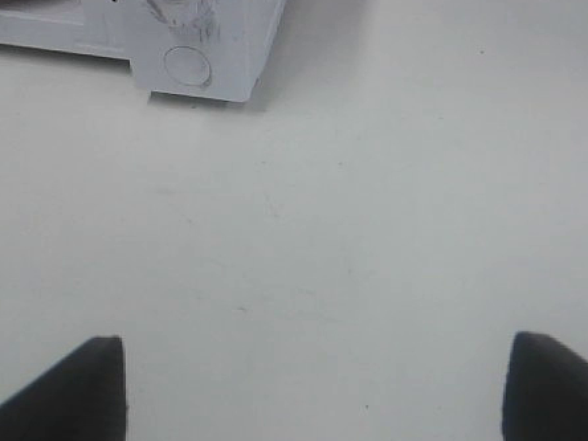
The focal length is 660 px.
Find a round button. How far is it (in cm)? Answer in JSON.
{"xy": [188, 66], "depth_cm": 50.1}
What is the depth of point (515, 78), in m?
0.58
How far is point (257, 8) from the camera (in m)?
0.50
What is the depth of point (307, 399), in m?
0.38
